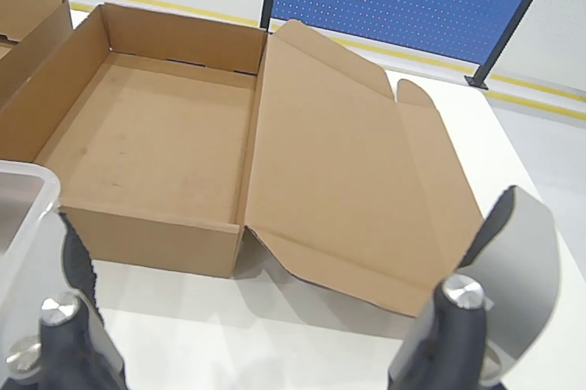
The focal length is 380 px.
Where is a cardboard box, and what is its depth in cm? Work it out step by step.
Position in the image: (181, 135)
Edge pixels: (3, 105), (470, 189)
Span in the image = sqrt((470 - 3)^2 + (189 - 105)^2) = 474 px
Physical span ≈ 48.4 cm
Depth = focal length * physical span / span in the image = 380 * 48.4 / 474 = 38.8 cm
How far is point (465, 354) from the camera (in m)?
0.068
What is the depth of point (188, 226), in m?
0.261
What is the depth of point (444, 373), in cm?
6.6
